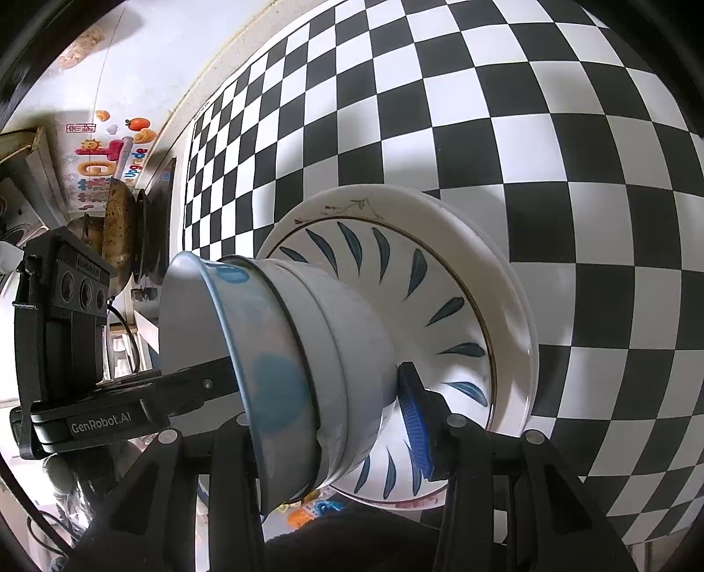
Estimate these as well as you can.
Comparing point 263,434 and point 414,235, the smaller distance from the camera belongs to point 263,434.
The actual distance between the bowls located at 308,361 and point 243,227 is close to 23 centimetres.
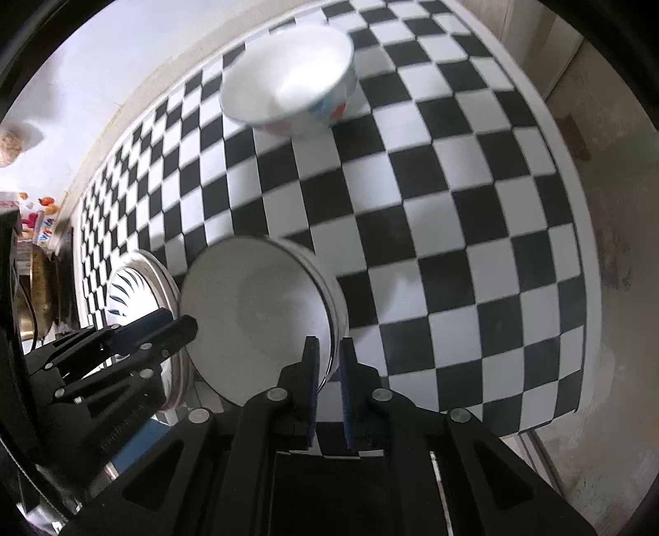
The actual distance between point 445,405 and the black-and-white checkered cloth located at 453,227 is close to 14 centimetres.
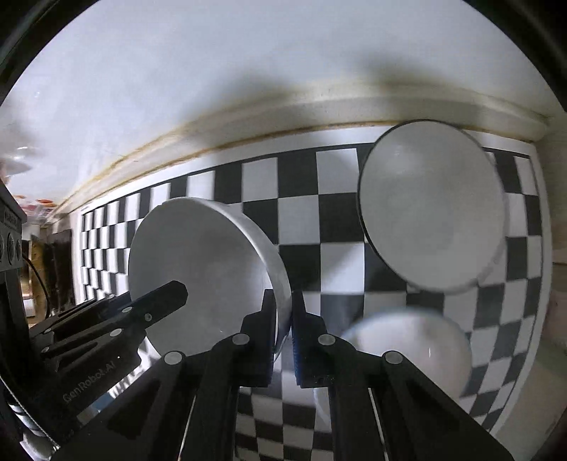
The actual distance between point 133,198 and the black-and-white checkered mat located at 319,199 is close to 28 centimetres.
